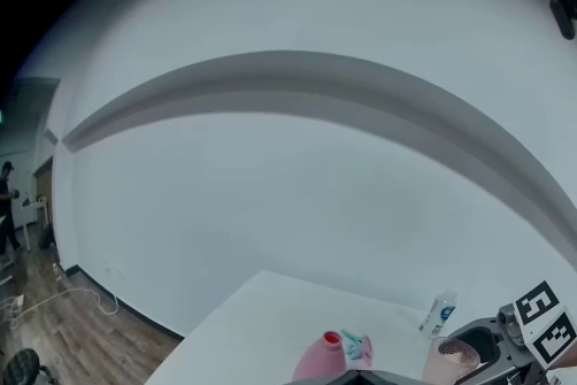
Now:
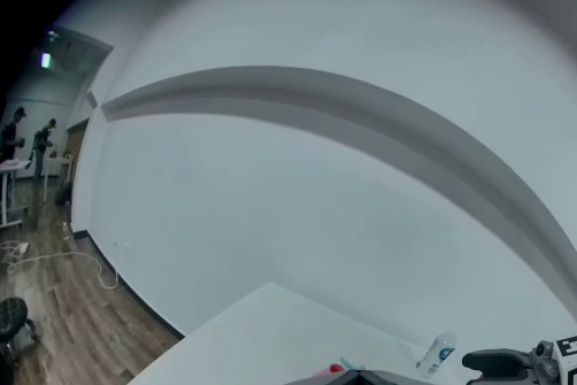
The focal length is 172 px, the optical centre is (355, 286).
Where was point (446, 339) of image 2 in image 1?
[446, 299]
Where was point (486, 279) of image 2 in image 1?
[479, 234]
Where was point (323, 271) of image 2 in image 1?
[312, 251]
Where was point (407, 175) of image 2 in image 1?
[381, 138]
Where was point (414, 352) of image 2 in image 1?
[416, 316]
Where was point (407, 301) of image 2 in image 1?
[401, 267]
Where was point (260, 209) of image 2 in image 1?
[237, 201]
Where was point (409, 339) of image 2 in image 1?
[410, 305]
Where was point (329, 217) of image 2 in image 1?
[307, 195]
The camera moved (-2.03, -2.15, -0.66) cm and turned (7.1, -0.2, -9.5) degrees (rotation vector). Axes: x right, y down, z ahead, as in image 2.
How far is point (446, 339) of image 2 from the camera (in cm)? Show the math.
Match in image 1: (446, 299)
Lens distortion: too large to triangulate
Depth ≈ 48.6 cm
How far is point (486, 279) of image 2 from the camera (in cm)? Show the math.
Match in image 1: (479, 234)
Lens distortion: too large to triangulate
Depth ≈ 64.4 cm
